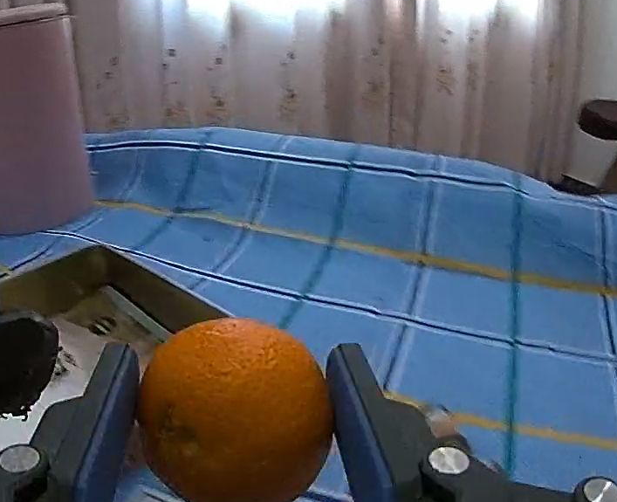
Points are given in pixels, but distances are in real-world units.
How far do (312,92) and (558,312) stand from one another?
3.750ft

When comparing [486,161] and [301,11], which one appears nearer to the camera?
[301,11]

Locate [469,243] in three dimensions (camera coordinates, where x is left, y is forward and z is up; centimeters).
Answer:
(-13.2, 42.3, 0.5)

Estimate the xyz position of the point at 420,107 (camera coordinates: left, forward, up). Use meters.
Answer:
(-0.368, 1.662, 0.453)

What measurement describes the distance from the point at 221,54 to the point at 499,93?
4.078ft

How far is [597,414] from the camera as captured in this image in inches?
10.91

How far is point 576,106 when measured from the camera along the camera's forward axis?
7.262ft

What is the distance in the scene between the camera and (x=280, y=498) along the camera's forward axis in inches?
4.09

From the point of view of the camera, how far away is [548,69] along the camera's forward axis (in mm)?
2061

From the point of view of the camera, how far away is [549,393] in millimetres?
296

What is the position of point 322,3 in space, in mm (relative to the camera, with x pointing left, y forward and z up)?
(-53, 1331, 657)

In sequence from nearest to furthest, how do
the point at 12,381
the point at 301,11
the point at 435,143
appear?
the point at 12,381 → the point at 301,11 → the point at 435,143

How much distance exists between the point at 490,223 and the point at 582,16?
225.4 centimetres

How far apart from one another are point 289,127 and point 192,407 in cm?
132.0

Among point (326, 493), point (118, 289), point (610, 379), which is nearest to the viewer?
point (326, 493)

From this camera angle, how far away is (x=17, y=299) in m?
0.318

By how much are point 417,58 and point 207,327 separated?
1605mm

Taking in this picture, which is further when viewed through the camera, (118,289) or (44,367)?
(118,289)

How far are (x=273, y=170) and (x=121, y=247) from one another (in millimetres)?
157

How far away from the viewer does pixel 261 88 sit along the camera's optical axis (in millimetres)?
1310

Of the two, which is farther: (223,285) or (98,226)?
(98,226)

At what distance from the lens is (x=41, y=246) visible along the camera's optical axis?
1.431 feet

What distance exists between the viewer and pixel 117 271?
35.9 cm
